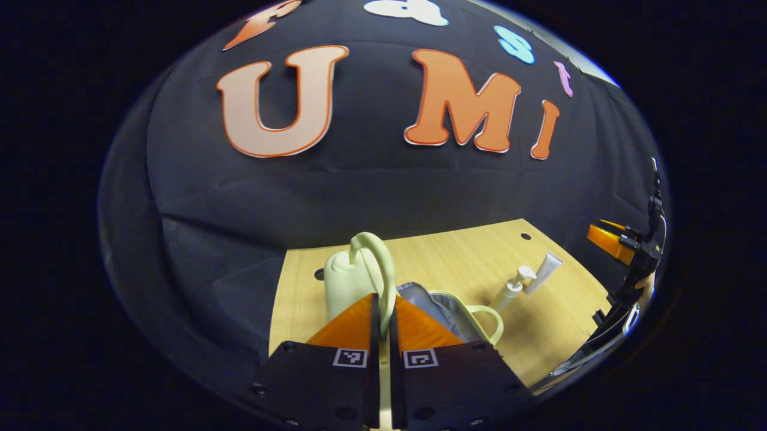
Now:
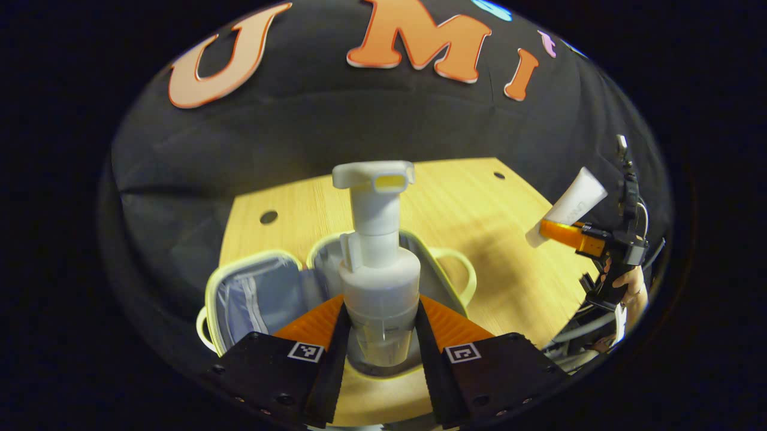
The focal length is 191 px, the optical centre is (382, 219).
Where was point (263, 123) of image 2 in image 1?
[327, 189]
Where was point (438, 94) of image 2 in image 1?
[477, 167]
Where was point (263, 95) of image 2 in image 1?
[329, 164]
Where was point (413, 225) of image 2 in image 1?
[452, 287]
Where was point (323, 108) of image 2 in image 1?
[381, 182]
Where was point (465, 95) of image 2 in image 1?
[499, 165]
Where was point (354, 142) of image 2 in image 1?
[403, 213]
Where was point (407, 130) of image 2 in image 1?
[448, 203]
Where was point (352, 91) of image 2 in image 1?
[406, 168]
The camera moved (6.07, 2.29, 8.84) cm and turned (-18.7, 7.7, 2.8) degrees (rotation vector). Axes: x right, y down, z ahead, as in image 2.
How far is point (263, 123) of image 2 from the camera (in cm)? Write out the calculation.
Match in image 1: (327, 189)
Lens distortion: too large to triangulate
Depth ~ 34.2 cm
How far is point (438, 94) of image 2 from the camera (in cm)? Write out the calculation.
Match in image 1: (477, 167)
Lens distortion: too large to triangulate
Depth ~ 40.7 cm
